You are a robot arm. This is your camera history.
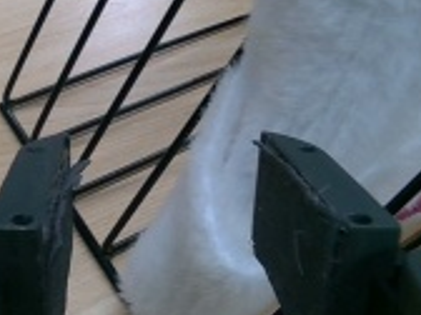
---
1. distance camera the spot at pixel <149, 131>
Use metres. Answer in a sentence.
That's 0.267 m.
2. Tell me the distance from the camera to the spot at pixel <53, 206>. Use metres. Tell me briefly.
0.080 m from the camera.
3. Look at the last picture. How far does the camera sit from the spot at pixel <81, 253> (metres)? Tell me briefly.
0.220 m, roughly.
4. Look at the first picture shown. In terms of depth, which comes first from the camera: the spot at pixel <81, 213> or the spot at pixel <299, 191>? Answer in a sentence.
The spot at pixel <299, 191> is nearer the lens.
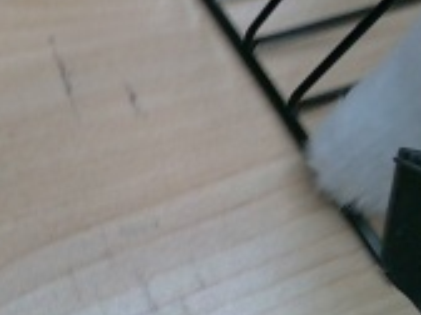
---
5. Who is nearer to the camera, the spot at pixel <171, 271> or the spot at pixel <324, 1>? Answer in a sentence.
The spot at pixel <171, 271> sits closer.
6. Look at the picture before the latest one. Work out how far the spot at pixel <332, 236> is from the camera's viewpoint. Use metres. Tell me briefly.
Roughly 0.078 m from the viewpoint.
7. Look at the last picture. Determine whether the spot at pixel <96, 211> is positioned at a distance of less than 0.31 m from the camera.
yes
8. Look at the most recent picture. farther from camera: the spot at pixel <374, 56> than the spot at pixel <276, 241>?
yes
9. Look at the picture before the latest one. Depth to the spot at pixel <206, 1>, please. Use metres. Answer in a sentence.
It's about 0.343 m away.
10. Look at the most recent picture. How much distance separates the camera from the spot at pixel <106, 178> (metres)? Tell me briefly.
Close to 0.179 m.
